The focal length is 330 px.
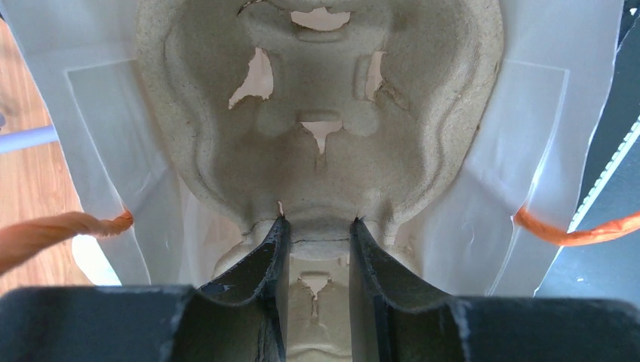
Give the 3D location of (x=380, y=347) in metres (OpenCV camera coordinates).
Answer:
(0.011, 0.034, 0.068)

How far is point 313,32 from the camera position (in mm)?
132

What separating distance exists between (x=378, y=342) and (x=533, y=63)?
0.090 metres

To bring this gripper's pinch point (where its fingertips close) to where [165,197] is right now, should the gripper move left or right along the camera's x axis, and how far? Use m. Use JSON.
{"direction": "left", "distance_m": 0.063}

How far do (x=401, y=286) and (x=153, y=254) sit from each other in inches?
3.85

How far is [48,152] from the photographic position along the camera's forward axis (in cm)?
37.9

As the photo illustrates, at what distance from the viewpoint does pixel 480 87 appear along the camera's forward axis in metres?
0.106

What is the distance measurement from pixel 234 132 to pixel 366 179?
60mm

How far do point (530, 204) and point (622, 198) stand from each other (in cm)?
35.7

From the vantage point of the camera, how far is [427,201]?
13.5 centimetres

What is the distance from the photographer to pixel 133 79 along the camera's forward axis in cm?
10.8

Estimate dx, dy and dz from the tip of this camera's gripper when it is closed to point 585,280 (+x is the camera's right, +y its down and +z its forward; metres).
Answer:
(0.324, 0.102, 0.252)

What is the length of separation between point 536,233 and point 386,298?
0.068 meters

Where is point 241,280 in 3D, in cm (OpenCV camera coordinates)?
(-2.0, 2.3, 7.7)

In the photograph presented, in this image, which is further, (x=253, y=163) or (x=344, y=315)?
(x=344, y=315)

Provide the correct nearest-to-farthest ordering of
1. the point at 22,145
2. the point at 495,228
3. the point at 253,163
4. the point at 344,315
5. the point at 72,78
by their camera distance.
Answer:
the point at 72,78, the point at 495,228, the point at 253,163, the point at 344,315, the point at 22,145

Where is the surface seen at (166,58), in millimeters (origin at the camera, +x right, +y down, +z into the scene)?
(-49, -39, 100)

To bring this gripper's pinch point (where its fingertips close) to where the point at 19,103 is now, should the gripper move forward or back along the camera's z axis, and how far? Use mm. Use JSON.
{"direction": "forward", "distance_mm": 206}

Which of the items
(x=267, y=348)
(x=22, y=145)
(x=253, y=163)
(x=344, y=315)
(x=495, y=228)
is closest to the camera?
(x=267, y=348)

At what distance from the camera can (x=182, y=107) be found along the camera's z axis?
11.0 centimetres

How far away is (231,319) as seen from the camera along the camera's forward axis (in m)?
0.046

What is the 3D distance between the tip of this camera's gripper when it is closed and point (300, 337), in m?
0.086

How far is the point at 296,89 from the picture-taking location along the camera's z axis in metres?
0.144

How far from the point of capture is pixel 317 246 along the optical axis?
5.77 inches

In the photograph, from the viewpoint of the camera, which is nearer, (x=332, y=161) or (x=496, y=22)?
(x=496, y=22)

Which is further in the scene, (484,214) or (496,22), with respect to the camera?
(484,214)

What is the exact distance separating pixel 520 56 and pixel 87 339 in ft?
0.392
